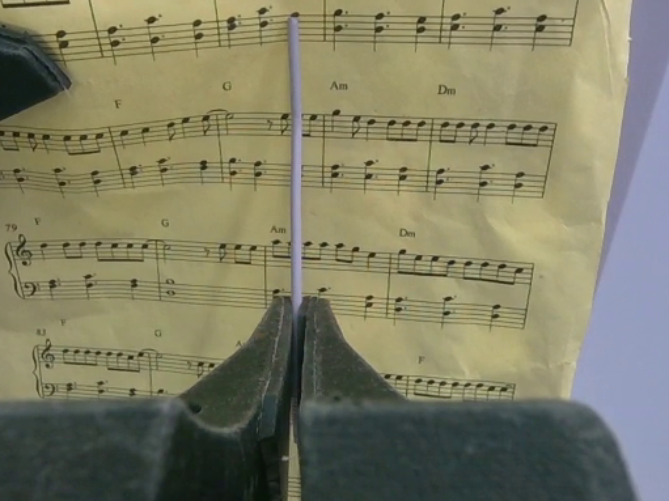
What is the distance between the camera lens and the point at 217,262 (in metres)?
0.181

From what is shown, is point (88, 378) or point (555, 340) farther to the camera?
point (88, 378)

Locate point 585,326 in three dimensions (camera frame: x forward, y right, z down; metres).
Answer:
(0.171, 0.084, 0.025)

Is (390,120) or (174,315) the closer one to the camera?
(390,120)

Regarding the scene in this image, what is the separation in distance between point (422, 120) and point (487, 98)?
20mm

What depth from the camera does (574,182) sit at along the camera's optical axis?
0.157 meters

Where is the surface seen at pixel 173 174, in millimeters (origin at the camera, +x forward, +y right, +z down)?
(170, -54, -25)

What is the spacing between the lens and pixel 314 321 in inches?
4.83

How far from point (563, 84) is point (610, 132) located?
0.81 inches

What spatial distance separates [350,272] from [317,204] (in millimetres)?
26

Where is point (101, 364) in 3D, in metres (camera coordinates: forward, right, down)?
(0.198, -0.091, 0.044)

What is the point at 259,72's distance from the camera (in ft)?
0.508

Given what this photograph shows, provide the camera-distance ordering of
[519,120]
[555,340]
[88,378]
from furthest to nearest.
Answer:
[88,378]
[555,340]
[519,120]

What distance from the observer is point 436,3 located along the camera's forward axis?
0.142 m

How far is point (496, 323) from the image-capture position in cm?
17.3

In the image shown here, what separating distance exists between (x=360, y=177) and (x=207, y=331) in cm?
8.0

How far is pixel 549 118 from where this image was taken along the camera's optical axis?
15.1cm

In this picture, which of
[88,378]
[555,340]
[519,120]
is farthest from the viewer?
[88,378]

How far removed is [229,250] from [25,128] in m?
0.076

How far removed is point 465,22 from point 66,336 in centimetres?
18.0

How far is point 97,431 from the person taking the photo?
32 millimetres

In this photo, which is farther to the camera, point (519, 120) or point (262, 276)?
point (262, 276)

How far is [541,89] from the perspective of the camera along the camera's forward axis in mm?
149
